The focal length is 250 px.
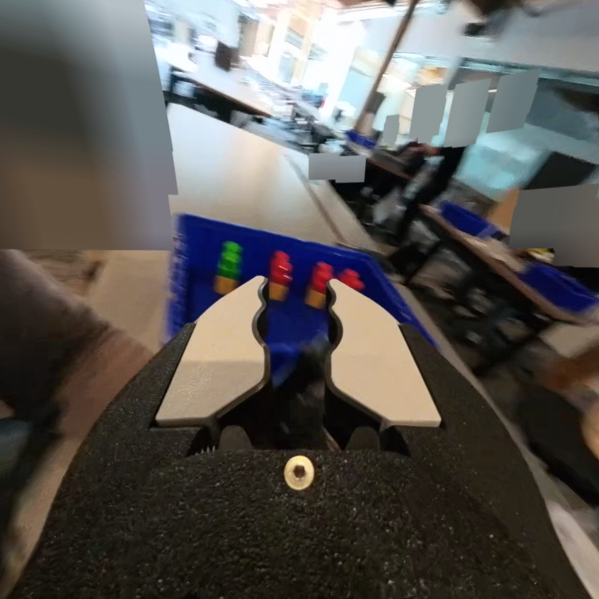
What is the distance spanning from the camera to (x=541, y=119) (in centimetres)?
335.0

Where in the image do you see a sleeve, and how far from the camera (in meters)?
(42,324), 0.220 meters

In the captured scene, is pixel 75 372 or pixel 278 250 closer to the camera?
pixel 75 372

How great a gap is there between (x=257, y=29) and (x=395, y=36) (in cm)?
235.7

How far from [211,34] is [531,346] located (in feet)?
19.855

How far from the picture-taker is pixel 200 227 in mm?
430

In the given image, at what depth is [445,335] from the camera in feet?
7.224

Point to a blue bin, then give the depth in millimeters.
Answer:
(385, 291), 527 millimeters

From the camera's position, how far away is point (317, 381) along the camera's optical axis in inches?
7.80

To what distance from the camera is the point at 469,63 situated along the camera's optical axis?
14.015 feet

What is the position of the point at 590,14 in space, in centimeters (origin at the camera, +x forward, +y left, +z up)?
(293.3, -339.8, 332.2)

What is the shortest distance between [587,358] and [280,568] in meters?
2.675

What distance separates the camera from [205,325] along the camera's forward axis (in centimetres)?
9.1

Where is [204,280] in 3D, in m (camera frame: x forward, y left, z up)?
(0.467, 0.176, 0.035)

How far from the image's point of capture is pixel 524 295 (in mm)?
1427

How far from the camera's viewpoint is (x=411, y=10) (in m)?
3.748

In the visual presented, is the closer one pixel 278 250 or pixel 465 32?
pixel 278 250

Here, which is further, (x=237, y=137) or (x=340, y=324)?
(x=237, y=137)

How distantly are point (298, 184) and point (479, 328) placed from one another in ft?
7.192

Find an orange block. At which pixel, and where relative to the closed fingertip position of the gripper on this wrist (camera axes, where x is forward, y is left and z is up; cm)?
(278, 293), offset (34.9, 4.0, 0.3)
